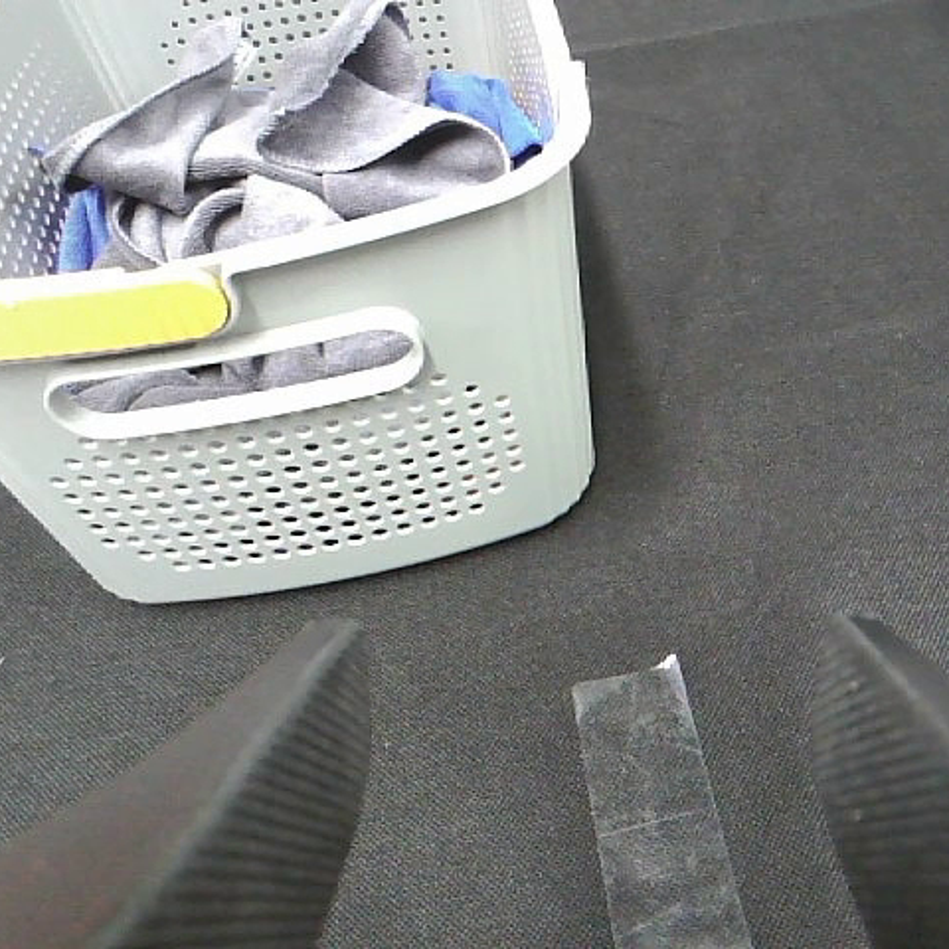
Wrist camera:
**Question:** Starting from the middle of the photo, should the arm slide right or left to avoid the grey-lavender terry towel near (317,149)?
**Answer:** Right

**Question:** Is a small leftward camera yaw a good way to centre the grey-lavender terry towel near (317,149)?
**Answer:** Yes

